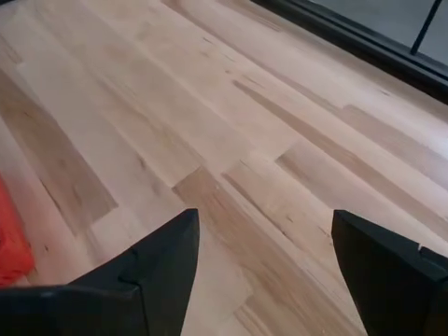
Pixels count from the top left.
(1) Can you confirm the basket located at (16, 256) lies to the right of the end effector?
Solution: nope
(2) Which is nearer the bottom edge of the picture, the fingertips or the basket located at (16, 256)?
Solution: the basket located at (16, 256)
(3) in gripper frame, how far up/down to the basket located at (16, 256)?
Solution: 8.0 centimetres down
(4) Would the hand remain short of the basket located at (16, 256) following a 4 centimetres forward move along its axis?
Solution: yep
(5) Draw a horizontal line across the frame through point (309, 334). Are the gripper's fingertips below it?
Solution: nope
